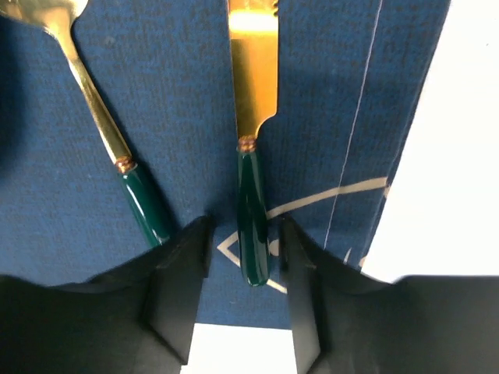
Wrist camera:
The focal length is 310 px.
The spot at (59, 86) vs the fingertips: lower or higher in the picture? The spot at (59, 86) is higher in the picture.
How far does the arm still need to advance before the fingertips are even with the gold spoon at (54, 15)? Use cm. Around 2.6 cm forward.
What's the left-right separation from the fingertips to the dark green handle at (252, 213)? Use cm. It comes to 0.4 cm right.
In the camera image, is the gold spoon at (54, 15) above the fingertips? Yes.
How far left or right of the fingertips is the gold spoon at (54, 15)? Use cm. Estimate: 6.2 cm left.
